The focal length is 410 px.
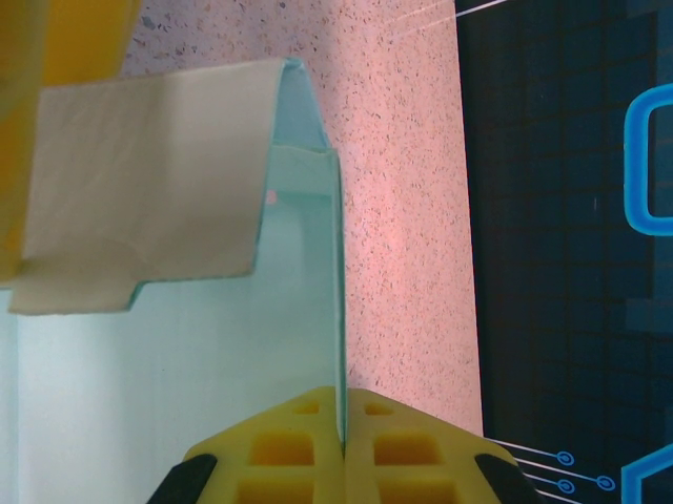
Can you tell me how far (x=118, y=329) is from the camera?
0.415 ft

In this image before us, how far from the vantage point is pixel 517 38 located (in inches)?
16.19

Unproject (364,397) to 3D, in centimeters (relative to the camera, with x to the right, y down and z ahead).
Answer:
(0.5, 2.9, 8.4)

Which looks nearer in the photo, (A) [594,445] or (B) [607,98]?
(B) [607,98]

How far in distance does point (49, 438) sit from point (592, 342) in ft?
1.552

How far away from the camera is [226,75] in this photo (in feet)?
0.214

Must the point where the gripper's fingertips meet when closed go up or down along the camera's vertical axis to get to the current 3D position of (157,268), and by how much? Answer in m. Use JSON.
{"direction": "up", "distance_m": 0.033}

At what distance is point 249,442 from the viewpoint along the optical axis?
68mm

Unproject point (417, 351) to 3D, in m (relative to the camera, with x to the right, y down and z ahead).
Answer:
(0.068, 0.081, 0.350)

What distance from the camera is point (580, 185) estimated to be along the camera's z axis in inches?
16.06

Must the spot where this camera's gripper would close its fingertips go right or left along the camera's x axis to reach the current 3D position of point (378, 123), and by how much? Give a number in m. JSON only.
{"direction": "right", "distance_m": 0.027}

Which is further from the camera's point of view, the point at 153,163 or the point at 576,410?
the point at 576,410

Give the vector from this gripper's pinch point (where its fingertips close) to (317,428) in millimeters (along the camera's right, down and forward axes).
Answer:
(-5, -5, -22)

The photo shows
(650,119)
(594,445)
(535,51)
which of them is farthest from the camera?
(594,445)

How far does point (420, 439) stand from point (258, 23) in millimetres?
204

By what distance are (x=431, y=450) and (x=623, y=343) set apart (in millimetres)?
446

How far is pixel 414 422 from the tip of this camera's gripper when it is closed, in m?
0.024

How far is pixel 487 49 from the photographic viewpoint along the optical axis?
429 mm

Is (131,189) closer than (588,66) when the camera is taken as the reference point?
Yes

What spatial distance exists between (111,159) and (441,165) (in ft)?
1.173

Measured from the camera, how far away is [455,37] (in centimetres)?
41.7

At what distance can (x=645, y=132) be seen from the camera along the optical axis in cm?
37.0

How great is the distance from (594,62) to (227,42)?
35.8 cm

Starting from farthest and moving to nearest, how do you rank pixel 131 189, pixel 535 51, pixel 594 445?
pixel 594 445
pixel 535 51
pixel 131 189

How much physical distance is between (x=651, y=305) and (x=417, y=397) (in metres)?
0.251

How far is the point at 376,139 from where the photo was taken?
293 mm

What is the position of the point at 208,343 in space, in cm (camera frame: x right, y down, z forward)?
(-4.0, 2.7, 12.8)
